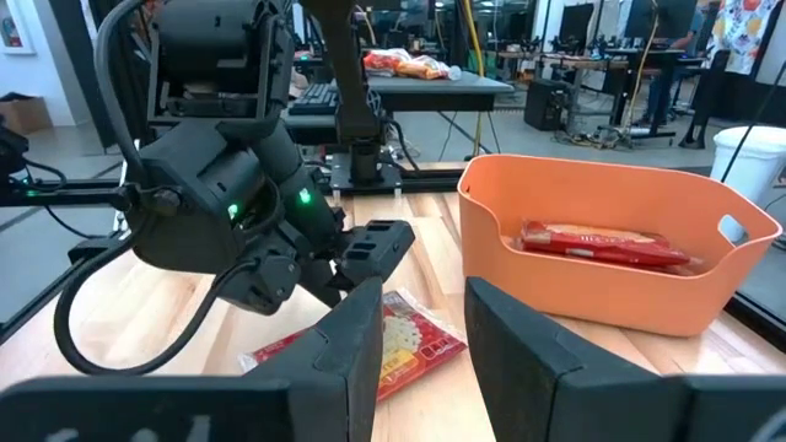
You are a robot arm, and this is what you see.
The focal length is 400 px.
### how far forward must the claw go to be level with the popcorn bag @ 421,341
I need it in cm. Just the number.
20.2

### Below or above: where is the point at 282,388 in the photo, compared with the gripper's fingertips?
below

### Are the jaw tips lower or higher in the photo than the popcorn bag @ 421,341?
higher

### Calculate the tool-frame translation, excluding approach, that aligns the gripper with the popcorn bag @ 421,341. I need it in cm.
right by 1.7, down by 17.1

